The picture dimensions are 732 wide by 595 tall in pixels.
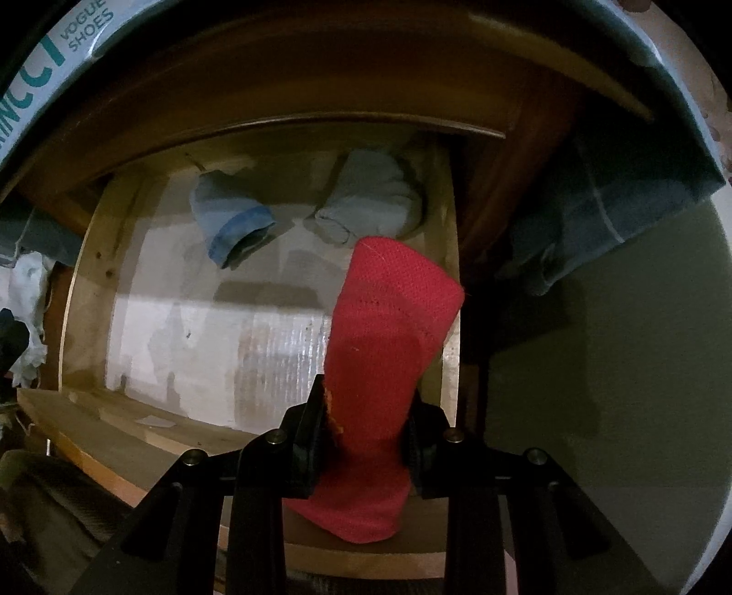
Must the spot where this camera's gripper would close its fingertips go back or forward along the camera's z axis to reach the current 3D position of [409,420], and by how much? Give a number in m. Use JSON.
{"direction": "back", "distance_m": 0.037}

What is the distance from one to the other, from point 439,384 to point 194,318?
218 mm

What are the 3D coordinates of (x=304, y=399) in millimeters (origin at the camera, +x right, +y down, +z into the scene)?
(-49, 70, 212)

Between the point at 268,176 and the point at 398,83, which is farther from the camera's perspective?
the point at 268,176

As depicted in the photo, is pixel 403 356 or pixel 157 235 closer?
pixel 403 356

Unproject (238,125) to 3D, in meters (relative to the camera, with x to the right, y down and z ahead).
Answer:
(-0.063, -0.091, 0.107)

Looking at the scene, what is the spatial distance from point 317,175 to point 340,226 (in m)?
0.09

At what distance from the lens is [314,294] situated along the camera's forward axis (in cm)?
23.1

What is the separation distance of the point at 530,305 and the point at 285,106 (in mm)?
277

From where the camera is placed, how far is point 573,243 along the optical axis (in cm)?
11.4

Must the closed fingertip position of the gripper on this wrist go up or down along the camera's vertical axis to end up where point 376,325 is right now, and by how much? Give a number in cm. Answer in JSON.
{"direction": "up", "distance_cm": 3.1}

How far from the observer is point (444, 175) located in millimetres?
179

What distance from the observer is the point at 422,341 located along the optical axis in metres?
0.10

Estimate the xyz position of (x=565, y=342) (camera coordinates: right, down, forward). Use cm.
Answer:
(17.2, 2.8, 19.7)

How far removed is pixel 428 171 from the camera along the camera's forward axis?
0.21 metres

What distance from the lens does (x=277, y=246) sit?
0.794 ft

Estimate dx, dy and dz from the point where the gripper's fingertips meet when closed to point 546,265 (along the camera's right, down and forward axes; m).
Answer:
(0.112, -0.065, 0.019)

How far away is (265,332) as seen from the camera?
0.737 feet

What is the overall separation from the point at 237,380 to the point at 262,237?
128mm

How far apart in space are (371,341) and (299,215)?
0.20 metres

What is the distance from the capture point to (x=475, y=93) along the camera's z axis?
84 mm

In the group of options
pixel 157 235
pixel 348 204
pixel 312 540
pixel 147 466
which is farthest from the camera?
pixel 157 235

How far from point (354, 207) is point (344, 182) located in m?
0.03

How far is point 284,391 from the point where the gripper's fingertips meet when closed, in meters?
0.11

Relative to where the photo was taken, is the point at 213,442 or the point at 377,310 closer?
the point at 377,310

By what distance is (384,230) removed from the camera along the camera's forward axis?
0.21 m

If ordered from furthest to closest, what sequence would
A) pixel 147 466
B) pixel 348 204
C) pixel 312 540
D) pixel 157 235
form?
1. pixel 157 235
2. pixel 348 204
3. pixel 147 466
4. pixel 312 540
